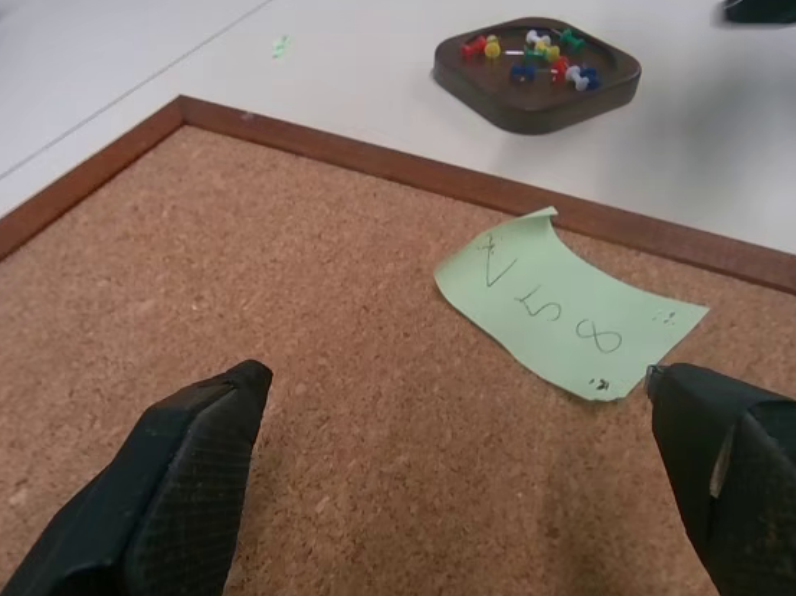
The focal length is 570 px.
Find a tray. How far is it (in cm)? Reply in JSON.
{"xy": [537, 101], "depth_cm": 26.7}
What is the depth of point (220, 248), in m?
0.20
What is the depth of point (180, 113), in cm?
25.8
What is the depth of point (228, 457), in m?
0.08
